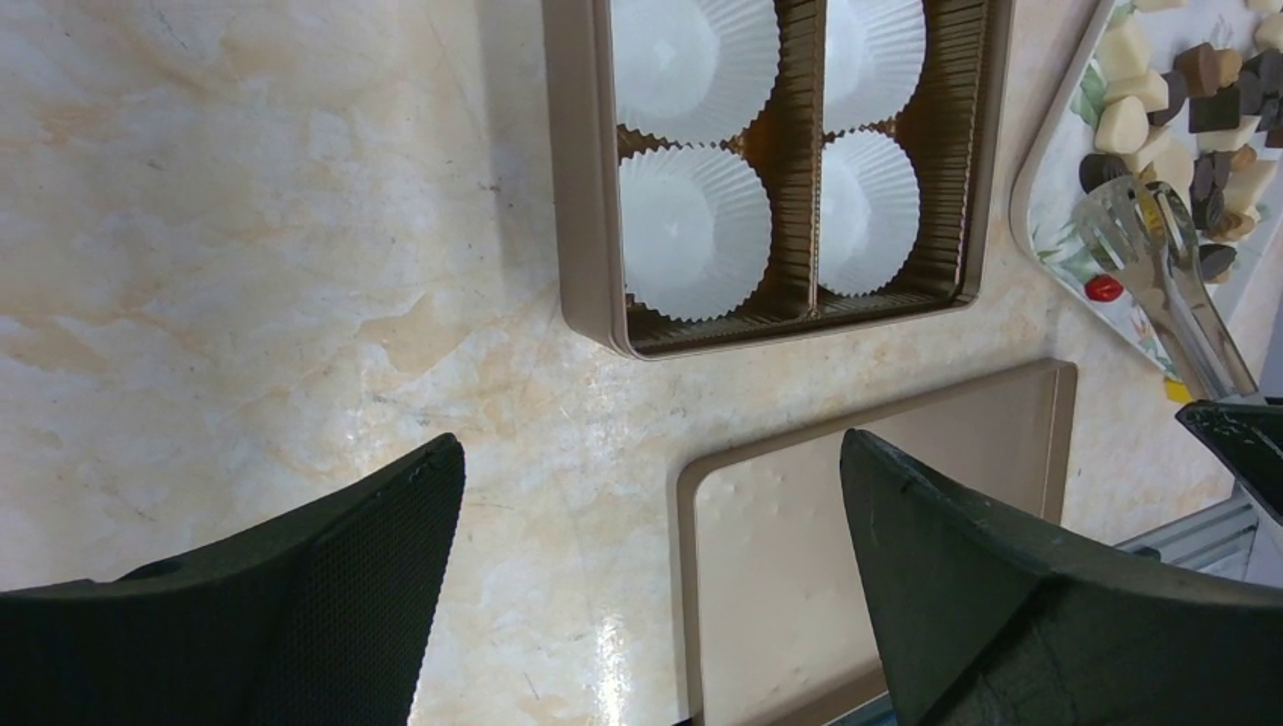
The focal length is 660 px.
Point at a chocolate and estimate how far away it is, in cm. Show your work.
Position in the image: (1196, 61)
Edge pixels: (1189, 48), (1212, 94)
Span in pixels = sqrt((1212 - 1189)**2 + (94 - 48)**2) = 51 px
Actual span ~ 3.6 cm
Depth = focal length * actual span / span in pixels = 660 * 3.6 / 51 = 46.6 cm
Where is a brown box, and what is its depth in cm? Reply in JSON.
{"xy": [941, 129], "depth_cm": 32.3}
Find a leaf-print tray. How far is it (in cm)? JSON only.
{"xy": [1053, 192], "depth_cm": 41.9}
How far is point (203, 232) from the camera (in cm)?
22.3
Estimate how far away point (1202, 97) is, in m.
0.439
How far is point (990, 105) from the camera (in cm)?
30.4
